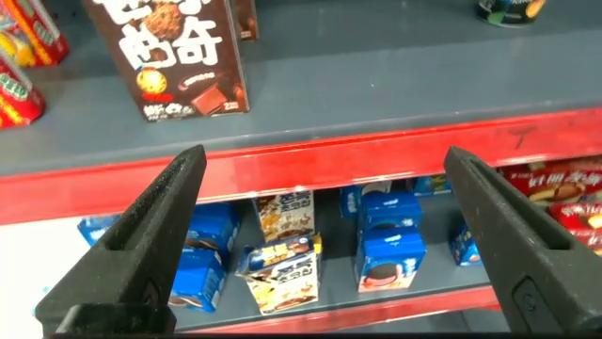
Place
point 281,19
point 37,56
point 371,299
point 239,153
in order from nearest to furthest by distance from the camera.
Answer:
1. point 239,153
2. point 37,56
3. point 281,19
4. point 371,299

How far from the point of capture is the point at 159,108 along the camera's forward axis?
245 mm

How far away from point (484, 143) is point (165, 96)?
0.26 m

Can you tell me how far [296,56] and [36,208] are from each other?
26.3 centimetres

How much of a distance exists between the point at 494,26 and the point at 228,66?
1.051ft

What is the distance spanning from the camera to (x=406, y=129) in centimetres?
24.7

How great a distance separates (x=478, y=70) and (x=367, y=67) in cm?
10.6

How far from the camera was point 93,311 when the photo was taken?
0.200 ft

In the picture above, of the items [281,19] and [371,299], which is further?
[371,299]

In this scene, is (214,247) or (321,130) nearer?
(321,130)

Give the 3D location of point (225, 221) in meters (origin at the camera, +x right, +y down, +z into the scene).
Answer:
(-0.131, 0.084, 0.534)

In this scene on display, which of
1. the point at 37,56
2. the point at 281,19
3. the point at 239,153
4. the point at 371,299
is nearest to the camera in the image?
the point at 239,153

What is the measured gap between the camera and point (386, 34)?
349mm

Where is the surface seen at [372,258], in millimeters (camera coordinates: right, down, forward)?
(109, 129, 463)

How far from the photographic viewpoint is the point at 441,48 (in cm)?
32.3

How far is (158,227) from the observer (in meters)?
0.08

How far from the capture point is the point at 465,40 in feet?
1.09

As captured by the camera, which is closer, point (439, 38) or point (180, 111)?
point (180, 111)

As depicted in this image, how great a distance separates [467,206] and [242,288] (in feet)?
1.60

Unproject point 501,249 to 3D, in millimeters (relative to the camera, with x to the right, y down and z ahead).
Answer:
(58, 22, 88)

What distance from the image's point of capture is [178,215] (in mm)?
96

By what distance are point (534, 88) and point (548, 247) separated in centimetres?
26.1

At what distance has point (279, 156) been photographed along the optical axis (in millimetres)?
231
